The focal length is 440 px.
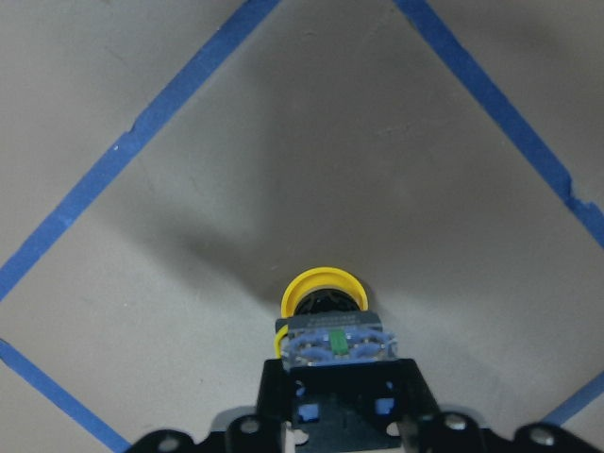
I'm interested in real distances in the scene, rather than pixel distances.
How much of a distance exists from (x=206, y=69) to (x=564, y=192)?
162 millimetres

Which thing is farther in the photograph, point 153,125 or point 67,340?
point 67,340

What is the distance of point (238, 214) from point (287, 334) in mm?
64

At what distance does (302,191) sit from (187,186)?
0.164ft

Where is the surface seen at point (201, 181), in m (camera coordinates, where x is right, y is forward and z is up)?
(-0.045, 0.189, 0.020)

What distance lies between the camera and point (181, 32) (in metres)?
0.17

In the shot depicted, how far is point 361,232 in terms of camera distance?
0.639ft

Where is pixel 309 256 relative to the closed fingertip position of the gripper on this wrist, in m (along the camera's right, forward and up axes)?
(-0.010, 0.037, 0.045)

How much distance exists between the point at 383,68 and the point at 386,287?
3.74 inches

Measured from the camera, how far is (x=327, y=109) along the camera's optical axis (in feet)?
0.60

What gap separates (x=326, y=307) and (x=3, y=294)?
0.15m

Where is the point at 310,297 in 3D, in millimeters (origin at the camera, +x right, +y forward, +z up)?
(3, 178, -28)

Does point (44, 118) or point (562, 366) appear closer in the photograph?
point (44, 118)

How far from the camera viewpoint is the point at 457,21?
175 millimetres

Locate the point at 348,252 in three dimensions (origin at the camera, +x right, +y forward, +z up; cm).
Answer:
(2.0, 19.7, -1.1)

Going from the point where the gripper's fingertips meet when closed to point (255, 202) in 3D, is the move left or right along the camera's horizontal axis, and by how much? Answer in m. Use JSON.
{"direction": "left", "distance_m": 0.034}

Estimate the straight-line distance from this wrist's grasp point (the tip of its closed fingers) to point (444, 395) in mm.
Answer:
81

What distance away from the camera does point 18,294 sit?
0.20 m

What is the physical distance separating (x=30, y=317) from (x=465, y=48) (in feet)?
0.74

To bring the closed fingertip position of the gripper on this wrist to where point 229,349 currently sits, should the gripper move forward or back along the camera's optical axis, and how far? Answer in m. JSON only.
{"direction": "forward", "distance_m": 0.047}

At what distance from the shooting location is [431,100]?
18.2 centimetres

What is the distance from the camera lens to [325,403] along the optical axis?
0.420 ft

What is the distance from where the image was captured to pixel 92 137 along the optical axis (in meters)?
0.18

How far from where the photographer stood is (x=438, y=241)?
196 mm
